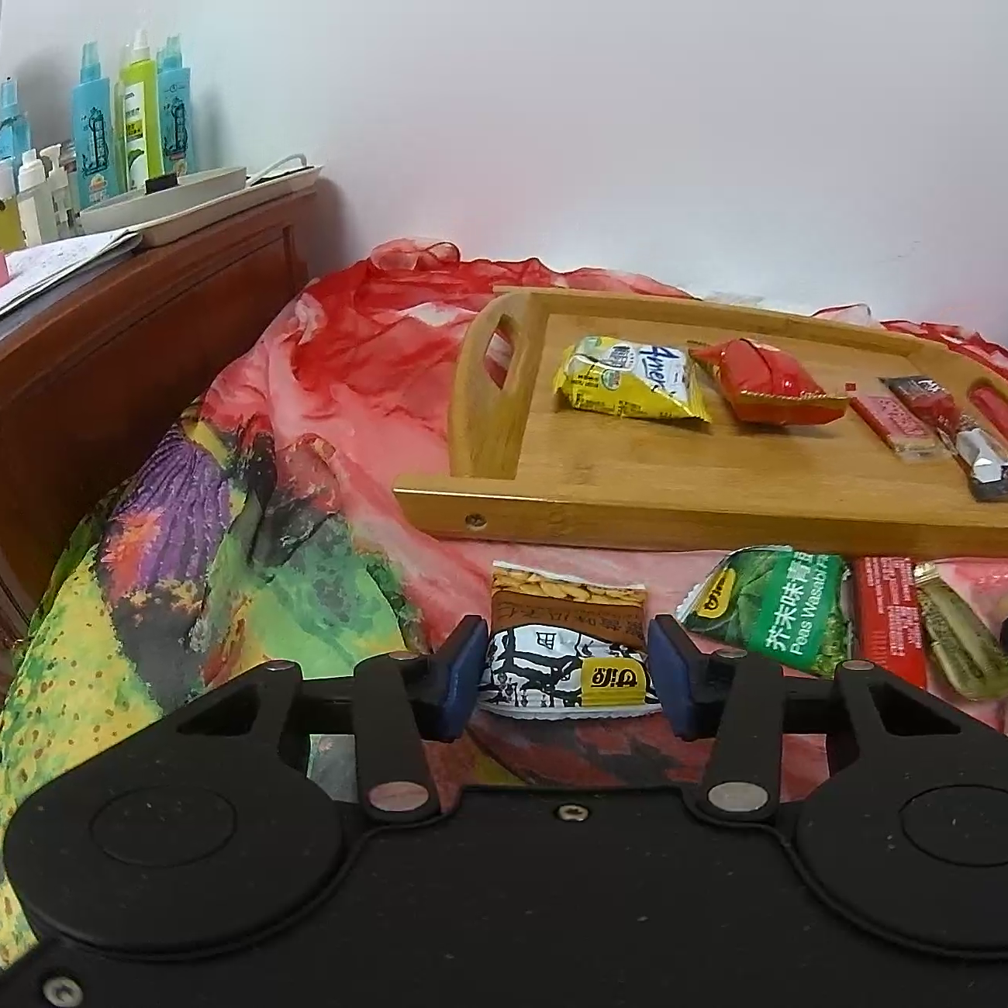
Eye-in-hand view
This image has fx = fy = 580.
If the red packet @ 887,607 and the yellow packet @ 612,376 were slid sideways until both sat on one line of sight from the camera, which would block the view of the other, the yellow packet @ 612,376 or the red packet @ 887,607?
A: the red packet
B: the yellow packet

A: the red packet

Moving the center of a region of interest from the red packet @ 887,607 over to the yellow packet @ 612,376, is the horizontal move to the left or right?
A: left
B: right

A: left

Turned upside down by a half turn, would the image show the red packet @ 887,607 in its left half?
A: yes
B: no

A: yes

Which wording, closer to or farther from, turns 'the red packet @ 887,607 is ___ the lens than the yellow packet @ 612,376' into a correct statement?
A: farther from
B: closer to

B: closer to

